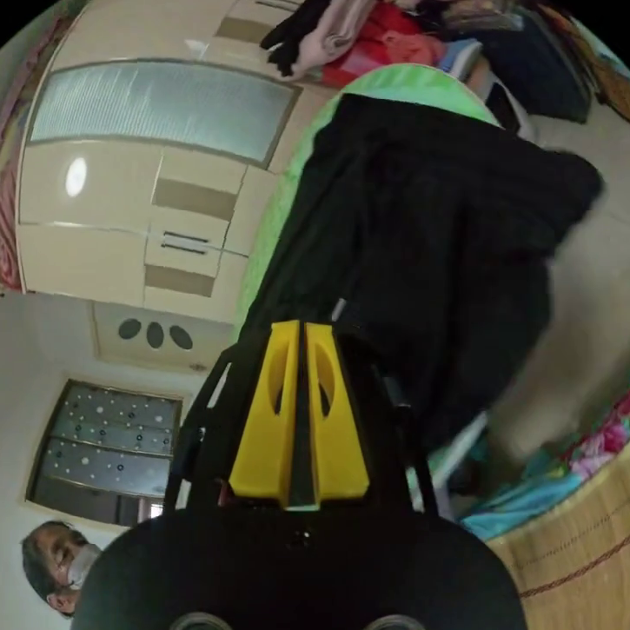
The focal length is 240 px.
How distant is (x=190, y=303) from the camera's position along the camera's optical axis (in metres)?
1.501

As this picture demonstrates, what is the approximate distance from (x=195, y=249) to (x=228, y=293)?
0.357 metres

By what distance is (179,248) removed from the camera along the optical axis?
1.291 m

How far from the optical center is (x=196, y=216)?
48.31 inches

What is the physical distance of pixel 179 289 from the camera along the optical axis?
1.426 meters

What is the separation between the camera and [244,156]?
1.152 metres

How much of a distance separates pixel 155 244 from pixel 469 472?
193.4 centimetres

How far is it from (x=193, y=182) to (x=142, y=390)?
2.608 m

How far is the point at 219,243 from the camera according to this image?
1349 mm

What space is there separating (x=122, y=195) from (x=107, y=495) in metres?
2.579

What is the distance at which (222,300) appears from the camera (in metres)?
1.554

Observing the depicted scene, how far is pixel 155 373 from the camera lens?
2.684 m

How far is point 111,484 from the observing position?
146.3 centimetres

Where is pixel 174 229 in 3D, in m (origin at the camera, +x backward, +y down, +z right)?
(-1.226, -0.516, -0.791)

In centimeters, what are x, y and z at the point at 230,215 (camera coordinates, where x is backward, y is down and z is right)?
(-128.3, -57.8, -46.5)

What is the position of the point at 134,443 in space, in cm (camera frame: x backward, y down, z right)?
(-193.4, 132.5, -199.8)

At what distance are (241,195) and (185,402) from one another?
8.422ft
